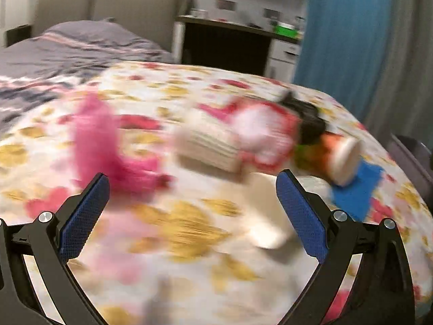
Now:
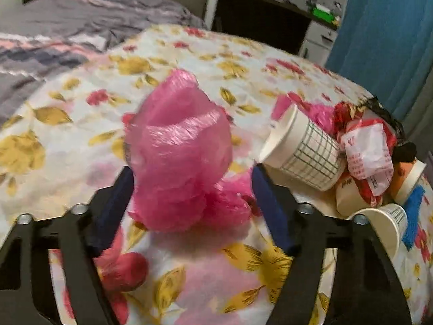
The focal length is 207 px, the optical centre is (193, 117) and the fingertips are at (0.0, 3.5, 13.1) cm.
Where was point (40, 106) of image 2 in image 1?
[25, 126]
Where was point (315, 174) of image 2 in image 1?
[219, 157]
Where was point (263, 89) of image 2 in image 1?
[198, 103]
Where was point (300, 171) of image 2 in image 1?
[207, 156]
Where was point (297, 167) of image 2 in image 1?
[204, 153]
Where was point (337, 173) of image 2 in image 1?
[235, 153]
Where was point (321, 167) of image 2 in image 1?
[220, 150]
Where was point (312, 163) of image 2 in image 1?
[210, 147]
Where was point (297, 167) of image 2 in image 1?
[204, 154]
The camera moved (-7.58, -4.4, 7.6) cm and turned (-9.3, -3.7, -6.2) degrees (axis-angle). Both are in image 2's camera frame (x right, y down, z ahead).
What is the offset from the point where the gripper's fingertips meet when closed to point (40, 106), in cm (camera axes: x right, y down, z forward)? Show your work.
Match in image 1: (25, 126)
Lens distortion: significant, but it mostly cancels in the depth
Corrected for the turn = (25, 126) rotated by (9.3, 3.7, 6.2) degrees = (46, 76)
Disparity in y = 76 - 106 = -30 px
Pixels from centre = 76 - 117 = -41 px
Depth = (focal length * move down - pixels from centre * move ahead) / disparity = (207 * (-4.4) - (-41) * 7.6) / (-30) = (-910.8 - (-311.6)) / (-30) = -599.2 / (-30) = 20.0 cm
Right of the camera ≈ -18.5 cm
Down from the camera ≈ -1.3 cm
Offset = (right, down, depth) - fingertips = (-18.5, -1.3, 20.0) - (0.0, 3.5, 13.1) = (-18.5, -4.8, 6.9) cm
Would the fingertips close on that exact spot? no
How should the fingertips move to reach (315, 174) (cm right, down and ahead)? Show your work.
Match in image 1: (219, 157)
Lens distortion: too large to triangulate
Depth by eye ≈ 16.8 cm
Right of the camera ≈ 11.8 cm
Down from the camera ≈ 5.5 cm
Offset = (right, down, depth) - fingertips = (11.8, 5.5, 16.8) - (0.0, 3.5, 13.1) = (11.8, 2.0, 3.7) cm
Would the fingertips close on that exact spot? no
